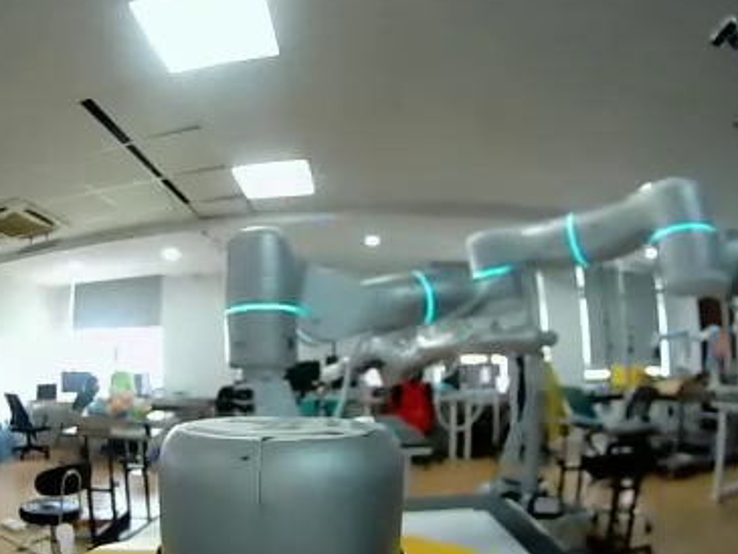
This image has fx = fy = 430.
Can you tell me which is farther away, the point at (419,94) or the point at (609,292)?
(A) the point at (609,292)
(B) the point at (419,94)
Answer: A
Which is the more faraway one, the point at (342,316) or the point at (27,490)?
(A) the point at (342,316)
(B) the point at (27,490)
Answer: B
Give the depth of the point at (464,176) relative to the camera.
(A) 14.60 metres
(B) 9.16 metres
(C) 3.61 metres
(D) 5.75 metres
Answer: C
Estimate the true distance between the point at (609,292) and the point at (65,366).
(A) 13.59 metres
(B) 6.79 metres
Answer: B
